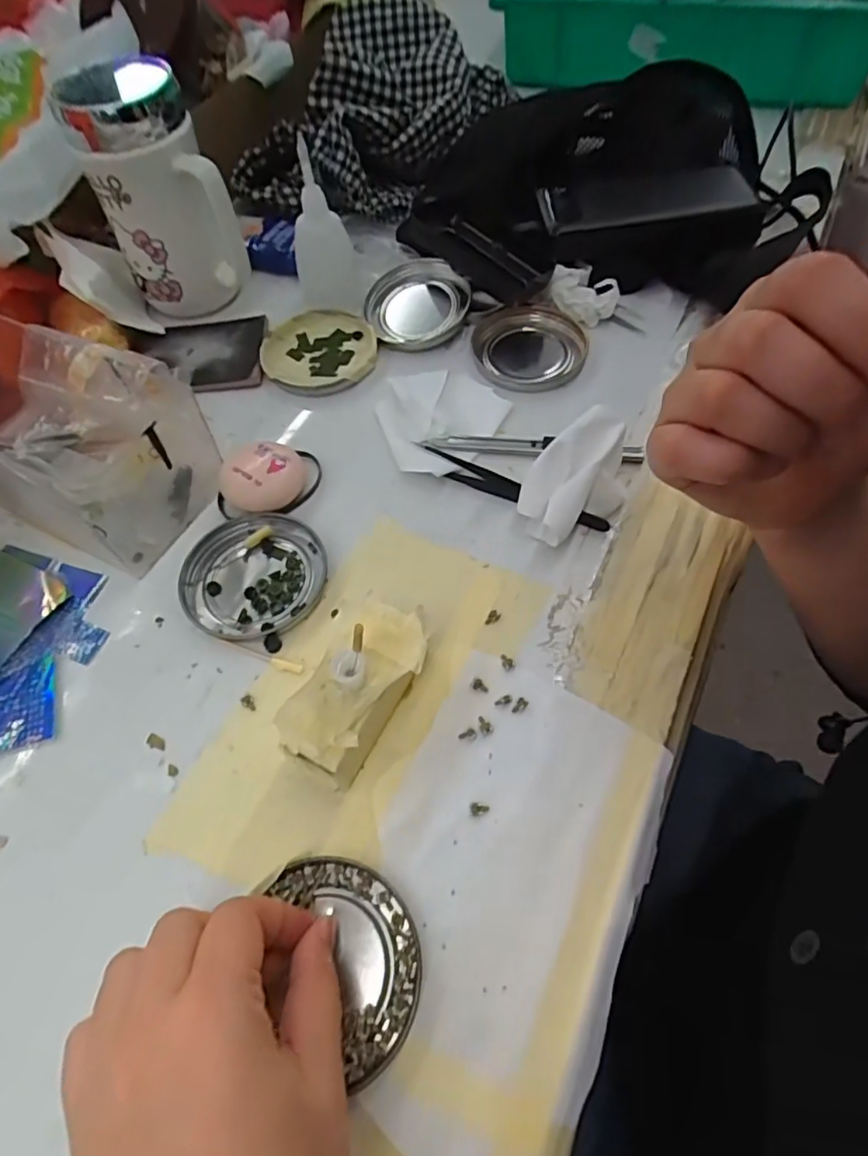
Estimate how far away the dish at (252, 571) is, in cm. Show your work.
Opposite edges: (178, 578), (327, 578)
Actual span ≈ 8.3 cm
Apparent span = 327 − 178 = 149 px
Focal length ≈ 610 px
Depth = focal length × actual span / apparent span = 610 × 8.3 / 149 = 34.0 cm
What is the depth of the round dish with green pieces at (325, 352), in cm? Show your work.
Opposite edges: (259, 352), (378, 352)
Actual span ≈ 8.3 cm
Apparent span = 378 − 259 = 119 px
Depth = focal length × actual span / apparent span = 610 × 8.3 / 119 = 42.5 cm
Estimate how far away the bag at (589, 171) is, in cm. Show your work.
Opposite edges: (422, 185), (832, 199)
Actual span ≈ 31.3 cm
Apparent span = √((832 − 422)² + (199 − 185)²) = 410 px
Depth = focal length × actual span / apparent span = 610 × 31.3 / 410 = 46.6 cm
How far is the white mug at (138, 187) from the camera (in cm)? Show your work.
Opposite edges: (100, 64), (215, 314)
Actual span ≈ 18.6 cm
Apparent span = √((215 − 100)² + (314 − 64)²) = 275 px
Depth = focal length × actual span / apparent span = 610 × 18.6 / 275 = 41.3 cm
